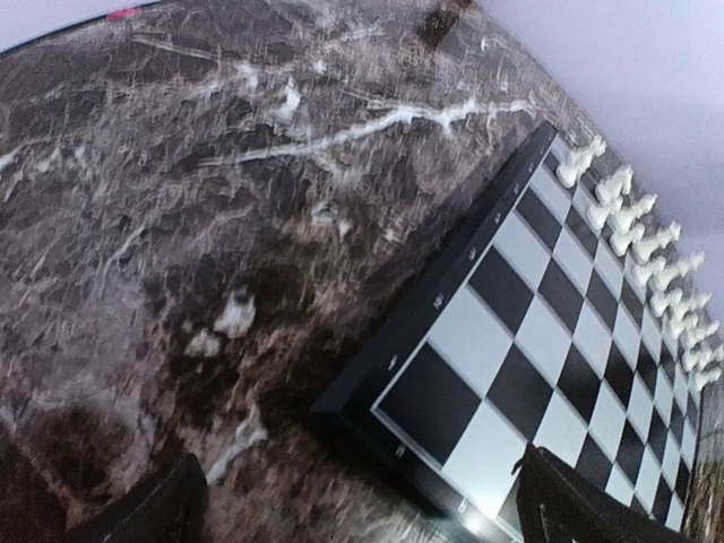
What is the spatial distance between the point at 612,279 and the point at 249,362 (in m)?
0.22

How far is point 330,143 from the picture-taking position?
0.17m

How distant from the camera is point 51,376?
0.289ft

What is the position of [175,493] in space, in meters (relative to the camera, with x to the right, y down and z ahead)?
(-0.042, 0.053, 0.076)

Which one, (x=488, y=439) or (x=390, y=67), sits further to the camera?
(x=390, y=67)

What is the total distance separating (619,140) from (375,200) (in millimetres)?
456

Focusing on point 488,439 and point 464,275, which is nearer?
point 488,439

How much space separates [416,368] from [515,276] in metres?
0.07

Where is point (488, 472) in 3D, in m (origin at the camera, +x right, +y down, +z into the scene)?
(0.048, 0.071, 0.120)

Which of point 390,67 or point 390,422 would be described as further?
point 390,67

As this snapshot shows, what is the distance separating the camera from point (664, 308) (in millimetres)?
243

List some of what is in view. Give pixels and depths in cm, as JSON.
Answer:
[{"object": "board", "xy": [453, 328], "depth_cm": 13.7}]

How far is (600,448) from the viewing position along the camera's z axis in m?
0.15

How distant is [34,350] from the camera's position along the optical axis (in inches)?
3.47

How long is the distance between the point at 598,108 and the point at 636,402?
0.41 m

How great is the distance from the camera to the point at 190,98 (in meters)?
0.15

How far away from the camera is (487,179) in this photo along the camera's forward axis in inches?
8.46

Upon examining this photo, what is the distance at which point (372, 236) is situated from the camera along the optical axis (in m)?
0.16
